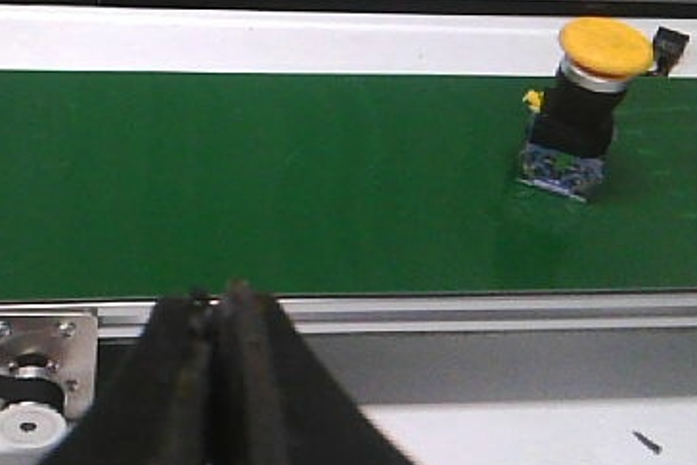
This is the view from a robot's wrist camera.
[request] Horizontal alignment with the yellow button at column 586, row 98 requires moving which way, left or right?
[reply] Right
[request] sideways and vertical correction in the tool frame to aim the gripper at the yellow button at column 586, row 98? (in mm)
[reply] 165 mm right and 53 mm down
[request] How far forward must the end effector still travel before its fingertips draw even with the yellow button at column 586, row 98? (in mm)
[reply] 290 mm
